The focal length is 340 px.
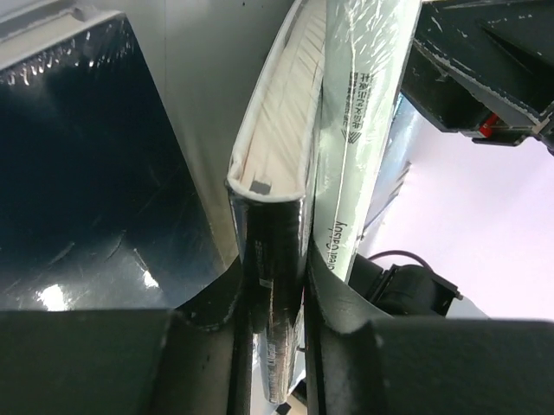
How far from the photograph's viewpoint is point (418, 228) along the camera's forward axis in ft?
2.344

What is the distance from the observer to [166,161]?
0.352ft

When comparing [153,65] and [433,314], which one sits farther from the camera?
[433,314]

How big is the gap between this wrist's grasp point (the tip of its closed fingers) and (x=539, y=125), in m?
0.130

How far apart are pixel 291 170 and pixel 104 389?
53 millimetres

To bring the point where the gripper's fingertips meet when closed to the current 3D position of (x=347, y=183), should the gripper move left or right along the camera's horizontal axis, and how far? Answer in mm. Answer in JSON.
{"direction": "right", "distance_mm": 24}

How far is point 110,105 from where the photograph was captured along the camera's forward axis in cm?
8.3

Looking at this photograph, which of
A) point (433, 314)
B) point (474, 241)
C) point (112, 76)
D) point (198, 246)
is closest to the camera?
point (112, 76)

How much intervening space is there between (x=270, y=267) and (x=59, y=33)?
7.2 centimetres

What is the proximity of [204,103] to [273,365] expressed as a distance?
0.106m

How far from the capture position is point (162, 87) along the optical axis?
116 mm

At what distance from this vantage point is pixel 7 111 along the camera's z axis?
6.6cm

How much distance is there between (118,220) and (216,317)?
4.9 centimetres

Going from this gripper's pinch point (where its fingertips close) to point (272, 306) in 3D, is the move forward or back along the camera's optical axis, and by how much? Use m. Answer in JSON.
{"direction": "back", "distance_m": 0.049}

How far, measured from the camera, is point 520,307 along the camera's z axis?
67.9 centimetres

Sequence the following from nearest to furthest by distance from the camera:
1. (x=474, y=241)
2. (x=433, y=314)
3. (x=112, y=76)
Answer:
(x=112, y=76) < (x=433, y=314) < (x=474, y=241)

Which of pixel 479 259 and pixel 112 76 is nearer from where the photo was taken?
pixel 112 76

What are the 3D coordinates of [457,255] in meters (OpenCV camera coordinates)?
(0.363, 0.097, 0.698)

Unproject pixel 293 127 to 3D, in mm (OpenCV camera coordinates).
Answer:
(3, -19, 82)

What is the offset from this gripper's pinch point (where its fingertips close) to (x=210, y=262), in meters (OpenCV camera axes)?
(-0.032, 0.007, 0.010)

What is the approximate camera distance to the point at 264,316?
0.104 m

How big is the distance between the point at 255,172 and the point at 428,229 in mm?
705

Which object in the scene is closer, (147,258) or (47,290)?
(47,290)

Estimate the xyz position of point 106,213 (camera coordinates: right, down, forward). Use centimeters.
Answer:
(-5.1, 0.2, 9.7)

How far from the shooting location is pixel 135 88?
87 millimetres

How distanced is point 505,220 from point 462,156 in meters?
0.144

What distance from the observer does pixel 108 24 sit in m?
0.076
